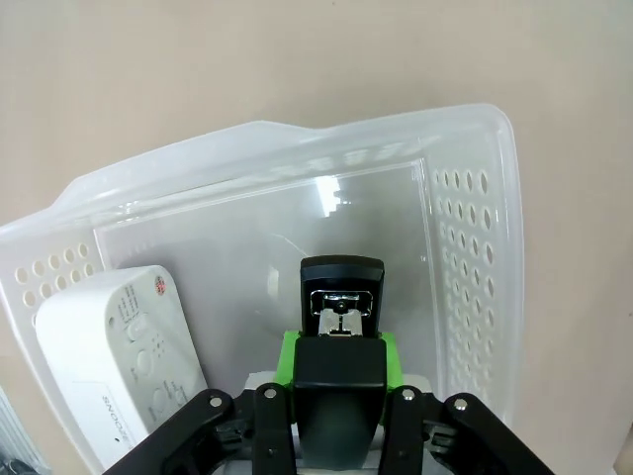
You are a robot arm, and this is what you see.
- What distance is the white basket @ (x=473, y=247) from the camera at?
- 13 cm
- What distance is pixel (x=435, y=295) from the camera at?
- 18 cm
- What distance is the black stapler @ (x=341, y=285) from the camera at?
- 13 cm
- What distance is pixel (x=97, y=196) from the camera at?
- 11 cm
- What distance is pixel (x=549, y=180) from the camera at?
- 16 cm
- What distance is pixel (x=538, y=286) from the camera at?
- 18 cm
